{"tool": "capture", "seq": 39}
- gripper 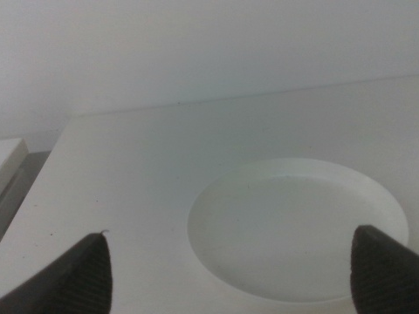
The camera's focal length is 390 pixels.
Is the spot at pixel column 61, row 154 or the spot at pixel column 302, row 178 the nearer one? It looks like the spot at pixel column 302, row 178 is nearer.
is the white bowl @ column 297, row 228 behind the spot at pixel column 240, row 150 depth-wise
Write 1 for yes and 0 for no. 0
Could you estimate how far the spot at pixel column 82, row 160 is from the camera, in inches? Approximately 19.7 inches.
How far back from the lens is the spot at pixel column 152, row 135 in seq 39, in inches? I'd estimate 21.2 inches.
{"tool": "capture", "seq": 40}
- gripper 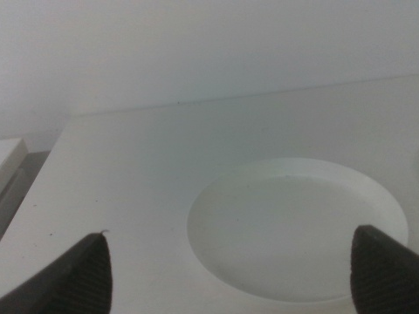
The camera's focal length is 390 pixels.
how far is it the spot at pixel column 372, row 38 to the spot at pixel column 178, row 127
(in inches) That's roughly 12.5 inches.
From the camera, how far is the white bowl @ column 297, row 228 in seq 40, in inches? It's about 13.6 inches away.
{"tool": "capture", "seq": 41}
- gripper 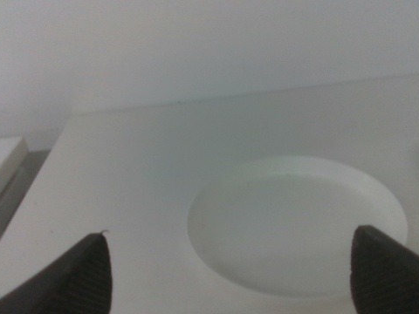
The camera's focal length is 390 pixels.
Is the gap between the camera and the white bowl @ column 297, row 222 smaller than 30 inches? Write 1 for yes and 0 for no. 1
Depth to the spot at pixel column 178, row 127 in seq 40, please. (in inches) Roughly 21.6 inches.
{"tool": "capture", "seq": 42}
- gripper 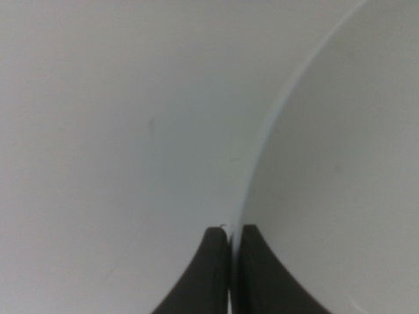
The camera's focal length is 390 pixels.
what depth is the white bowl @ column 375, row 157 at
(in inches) Estimated at 6.4 inches.
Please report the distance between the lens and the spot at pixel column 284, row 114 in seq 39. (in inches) I'd estimate 21.5 inches.
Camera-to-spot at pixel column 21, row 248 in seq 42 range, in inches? That's 6.6 inches.
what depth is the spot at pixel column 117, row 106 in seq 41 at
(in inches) Depth: 24.4 inches.
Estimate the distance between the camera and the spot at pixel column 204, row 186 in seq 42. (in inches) 6.7 inches.
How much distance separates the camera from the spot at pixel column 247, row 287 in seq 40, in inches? Approximately 11.7 inches.
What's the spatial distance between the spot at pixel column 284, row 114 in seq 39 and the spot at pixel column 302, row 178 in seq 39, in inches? 6.4 inches
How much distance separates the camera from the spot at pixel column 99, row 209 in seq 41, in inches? Its depth is about 15.9 inches.
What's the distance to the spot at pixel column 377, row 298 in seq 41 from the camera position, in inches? Somewhere near 4.0 inches.
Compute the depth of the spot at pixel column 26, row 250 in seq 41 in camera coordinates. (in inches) 14.3 inches, roughly.
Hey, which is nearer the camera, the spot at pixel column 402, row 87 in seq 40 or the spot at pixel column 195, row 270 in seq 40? That would be the spot at pixel column 195, row 270 in seq 40.
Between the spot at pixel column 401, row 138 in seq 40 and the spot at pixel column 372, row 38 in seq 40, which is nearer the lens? The spot at pixel column 401, row 138 in seq 40 sits closer.
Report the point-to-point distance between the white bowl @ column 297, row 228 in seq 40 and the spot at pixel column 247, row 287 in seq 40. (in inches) The distance is about 3.0 inches.
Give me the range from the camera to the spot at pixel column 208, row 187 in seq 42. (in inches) Approximately 6.7 inches.
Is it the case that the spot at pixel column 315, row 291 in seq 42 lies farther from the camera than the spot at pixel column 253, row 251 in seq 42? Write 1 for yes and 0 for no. 1
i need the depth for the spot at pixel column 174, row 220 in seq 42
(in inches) It's about 6.8 inches away.
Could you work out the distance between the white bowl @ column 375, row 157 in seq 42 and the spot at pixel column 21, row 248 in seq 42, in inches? Straight line: 6.0 inches.
